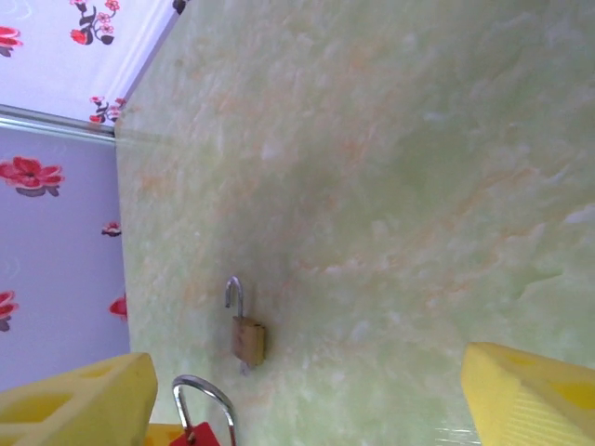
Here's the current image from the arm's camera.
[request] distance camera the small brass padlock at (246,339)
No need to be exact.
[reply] 37 cm.
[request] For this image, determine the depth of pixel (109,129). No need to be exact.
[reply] 85 cm.
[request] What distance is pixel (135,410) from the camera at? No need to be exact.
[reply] 8 cm.
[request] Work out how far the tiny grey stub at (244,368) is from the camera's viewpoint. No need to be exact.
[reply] 40 cm.
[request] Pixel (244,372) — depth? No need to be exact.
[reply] 40 cm.
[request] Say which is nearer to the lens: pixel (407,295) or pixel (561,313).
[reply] Pixel (561,313).
